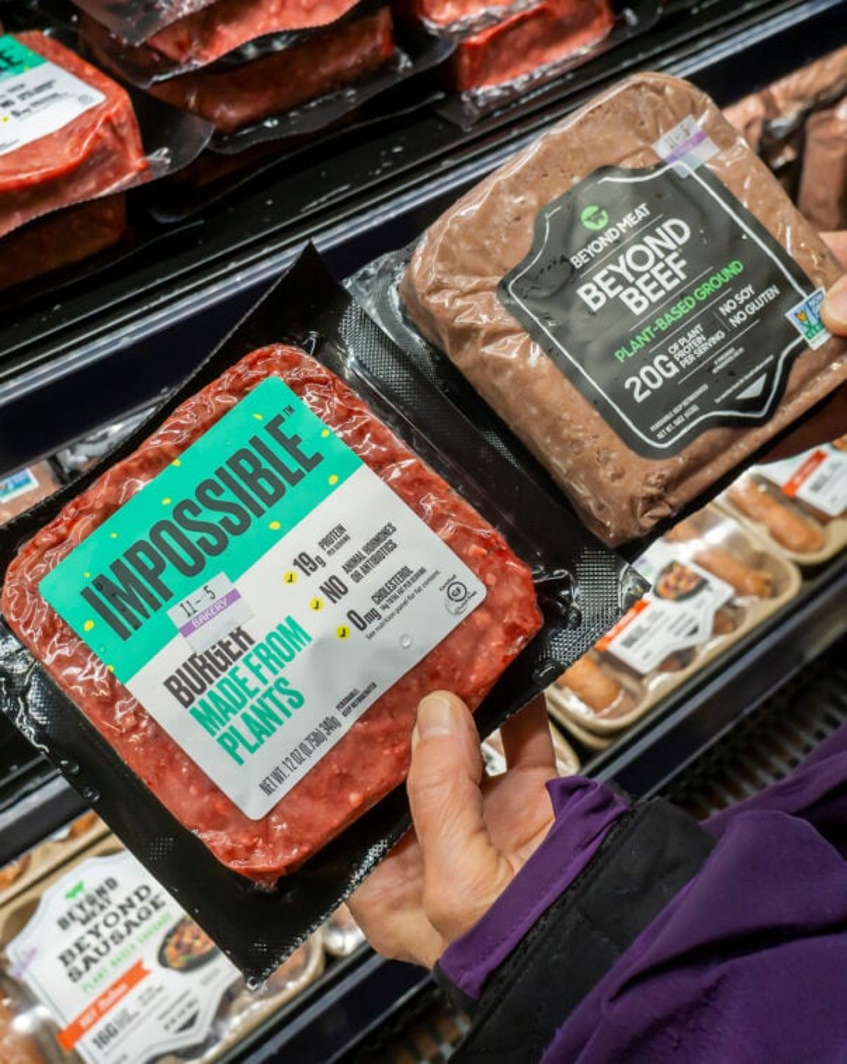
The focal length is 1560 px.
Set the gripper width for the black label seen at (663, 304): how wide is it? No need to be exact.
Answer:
9 centimetres
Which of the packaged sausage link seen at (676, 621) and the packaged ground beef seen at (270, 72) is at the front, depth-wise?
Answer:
The packaged ground beef
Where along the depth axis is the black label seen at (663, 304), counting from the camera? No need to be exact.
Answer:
56 centimetres
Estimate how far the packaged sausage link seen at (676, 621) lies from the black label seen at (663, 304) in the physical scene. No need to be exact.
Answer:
35 centimetres
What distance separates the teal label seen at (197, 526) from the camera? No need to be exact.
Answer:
53 centimetres
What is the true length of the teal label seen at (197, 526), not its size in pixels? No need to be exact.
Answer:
11 centimetres
